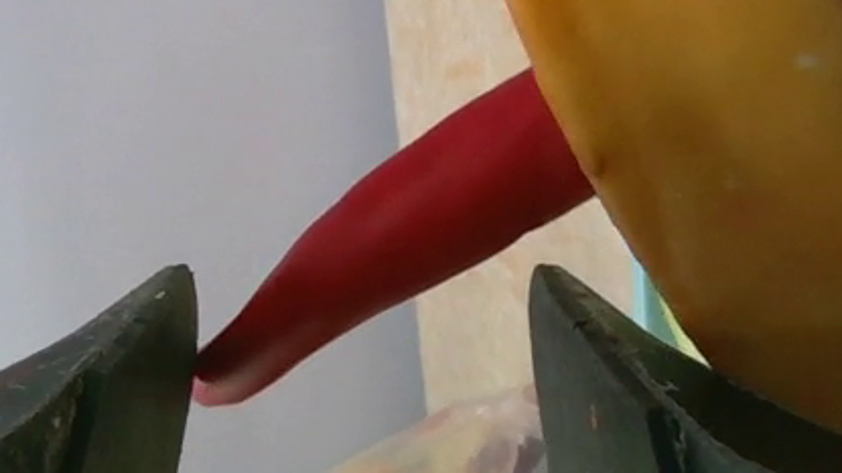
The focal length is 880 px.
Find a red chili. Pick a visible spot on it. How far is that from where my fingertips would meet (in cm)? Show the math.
Where the fingertips would meet: at (366, 279), depth ≈ 14.9 cm
Red chili: at (481, 181), depth ≈ 11.4 cm
Forward = object depth − fingertip depth = 11.4 − 14.9 = -3.5 cm
Right of the fingertips ≈ 1.6 cm
Down from the fingertips ≈ -1.7 cm
Distance = √(forward² + right² + down²) = √((-3.5)² + 1.6² + (-1.7)²) = 4.2 cm
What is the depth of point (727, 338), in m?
0.09
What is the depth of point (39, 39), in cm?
66.9
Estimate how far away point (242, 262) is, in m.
0.71
